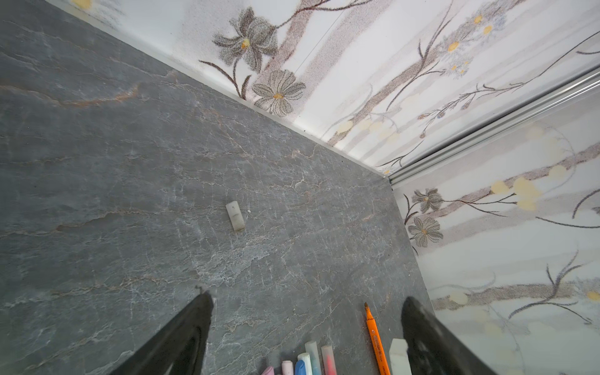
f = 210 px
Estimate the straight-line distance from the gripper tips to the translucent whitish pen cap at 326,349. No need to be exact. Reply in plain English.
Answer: 0.26 meters in a straight line.
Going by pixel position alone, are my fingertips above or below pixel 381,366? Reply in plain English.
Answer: The fingertips appear above pixel 381,366 in the photo.
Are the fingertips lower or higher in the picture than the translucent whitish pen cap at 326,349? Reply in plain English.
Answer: In the picture, the fingertips appear higher than the translucent whitish pen cap at 326,349.
